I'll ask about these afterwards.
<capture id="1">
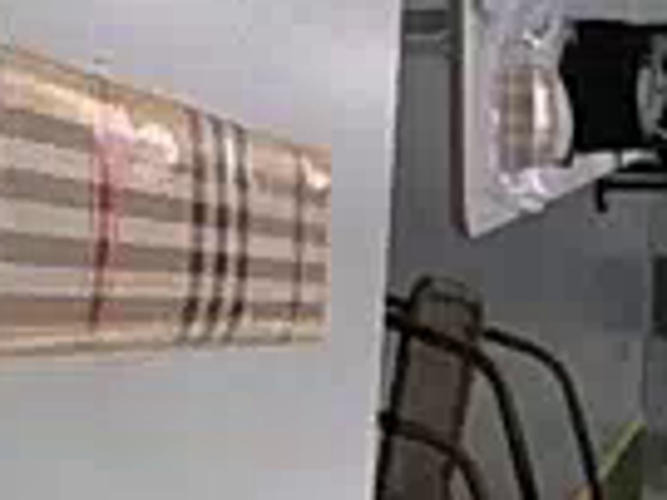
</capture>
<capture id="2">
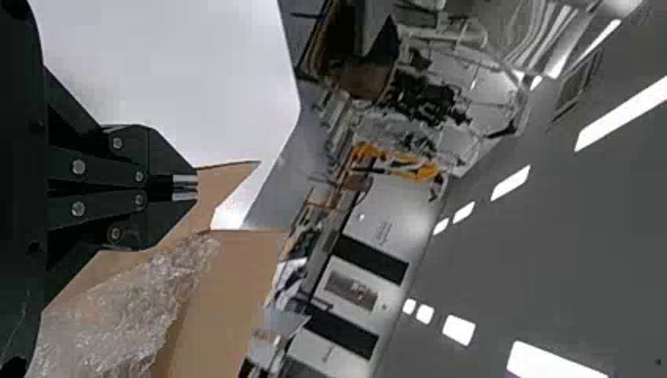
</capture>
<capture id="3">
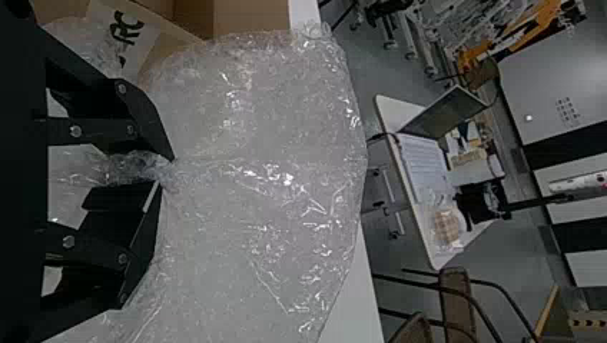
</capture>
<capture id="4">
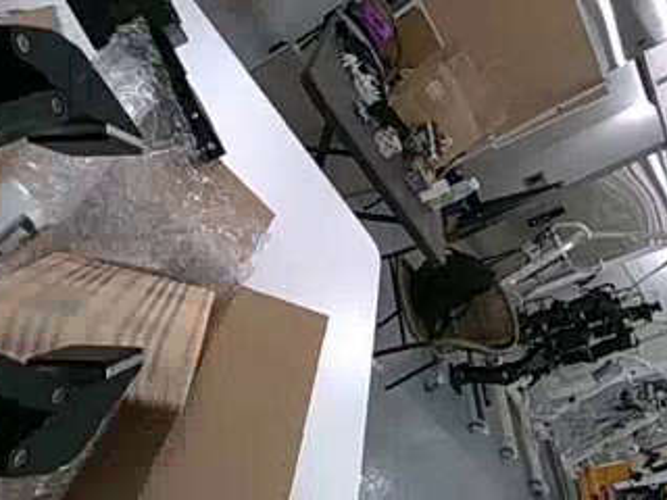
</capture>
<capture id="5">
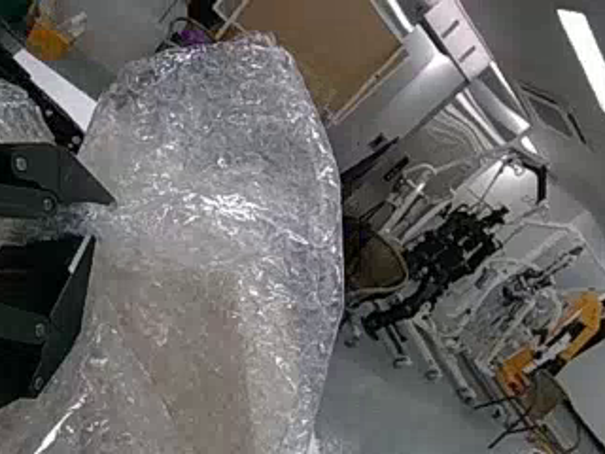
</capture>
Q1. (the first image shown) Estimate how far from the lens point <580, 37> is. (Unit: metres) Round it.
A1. About 1.39 m

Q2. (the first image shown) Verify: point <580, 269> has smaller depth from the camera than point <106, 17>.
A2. No

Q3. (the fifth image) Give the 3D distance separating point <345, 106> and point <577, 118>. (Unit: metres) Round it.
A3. About 2.53 m

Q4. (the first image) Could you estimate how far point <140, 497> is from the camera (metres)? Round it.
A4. About 0.33 m

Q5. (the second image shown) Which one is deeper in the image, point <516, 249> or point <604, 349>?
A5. Point <516, 249>

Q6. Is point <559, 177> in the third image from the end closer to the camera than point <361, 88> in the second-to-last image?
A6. No

